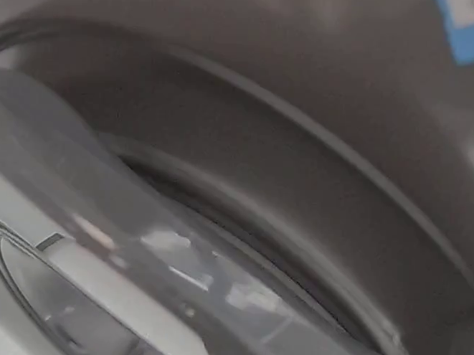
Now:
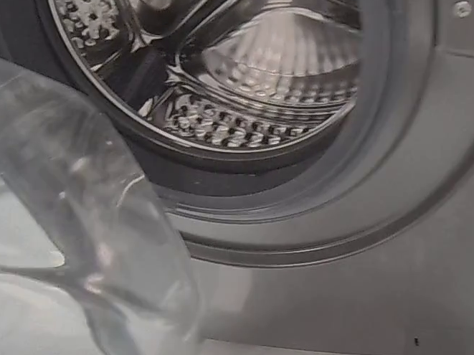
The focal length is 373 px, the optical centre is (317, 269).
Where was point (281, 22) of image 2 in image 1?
hidden
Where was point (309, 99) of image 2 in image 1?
hidden
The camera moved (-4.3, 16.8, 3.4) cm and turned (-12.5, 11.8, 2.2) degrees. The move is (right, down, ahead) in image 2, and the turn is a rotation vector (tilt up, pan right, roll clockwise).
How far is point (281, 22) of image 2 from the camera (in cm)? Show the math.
Match in image 1: hidden, so can't triangulate
Depth by eye ≈ 44.6 cm
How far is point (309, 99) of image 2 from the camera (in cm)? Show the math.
Match in image 1: hidden, so can't triangulate
Depth by eye ≈ 51.6 cm
